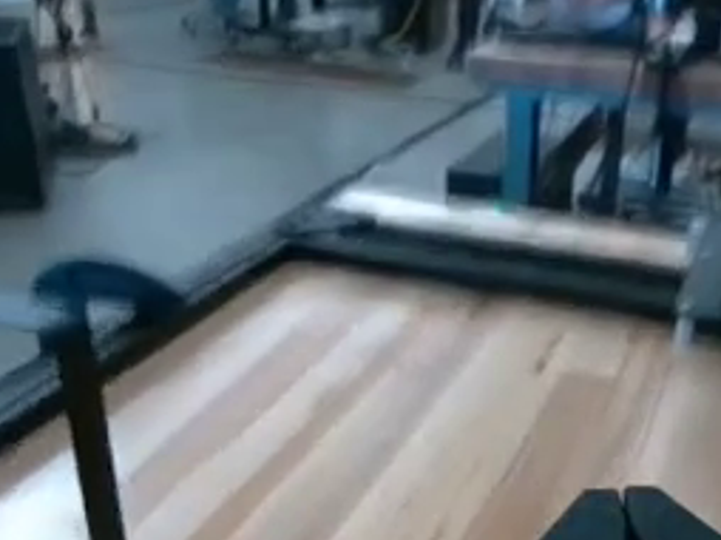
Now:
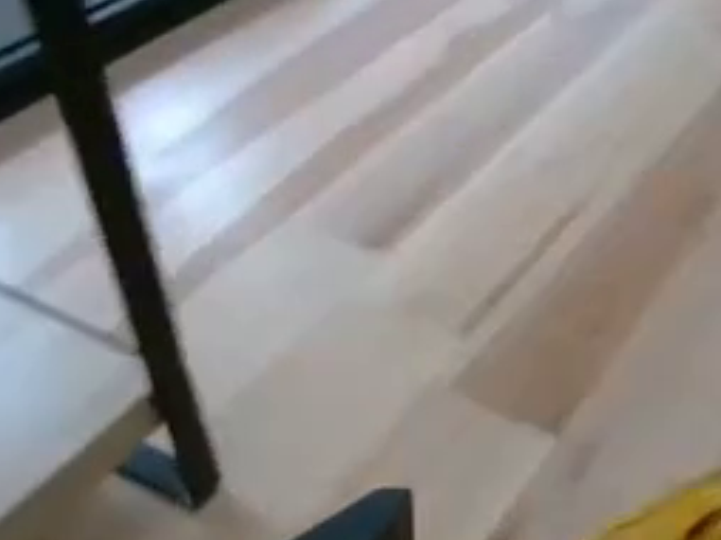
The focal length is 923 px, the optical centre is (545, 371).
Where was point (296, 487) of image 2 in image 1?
out of view
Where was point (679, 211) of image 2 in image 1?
[518, 528]
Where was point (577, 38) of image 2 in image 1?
[418, 388]
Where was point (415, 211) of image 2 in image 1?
out of view
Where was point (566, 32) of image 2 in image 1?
[408, 384]
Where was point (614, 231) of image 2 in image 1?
out of view
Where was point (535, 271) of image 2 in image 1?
out of view
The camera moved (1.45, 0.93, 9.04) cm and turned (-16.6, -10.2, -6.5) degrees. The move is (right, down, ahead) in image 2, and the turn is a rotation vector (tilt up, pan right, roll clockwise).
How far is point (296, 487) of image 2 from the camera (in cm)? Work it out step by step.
Same point in image 1: out of view, so can't triangulate
Depth ≈ 25.3 cm
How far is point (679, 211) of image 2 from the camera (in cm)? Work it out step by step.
Same point in image 1: (518, 528)
Lens distortion: small
With the camera's turn undone = (518, 528) rotated by (16.6, 10.2, 6.5) degrees = (681, 264)
Parallax in y = 264 - 211 = 53 px
Pixels from centre = 264 - 371 = -107 px
Depth = (focal length * move down - pixels from centre * move ahead) / parallax = (923 * 0.93 - (-107) * 9.04) / 53 = (858.39 - (-967.28)) / 53 = 1825.67 / 53 = 34.4 cm
